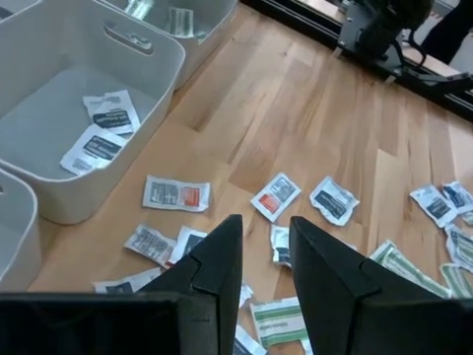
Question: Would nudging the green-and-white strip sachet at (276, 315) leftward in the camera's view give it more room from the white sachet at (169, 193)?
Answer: no

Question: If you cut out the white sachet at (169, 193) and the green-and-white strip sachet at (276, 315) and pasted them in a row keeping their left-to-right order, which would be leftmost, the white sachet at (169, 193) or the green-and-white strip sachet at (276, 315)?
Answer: the white sachet

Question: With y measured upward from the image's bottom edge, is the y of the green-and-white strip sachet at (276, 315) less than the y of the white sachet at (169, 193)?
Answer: yes

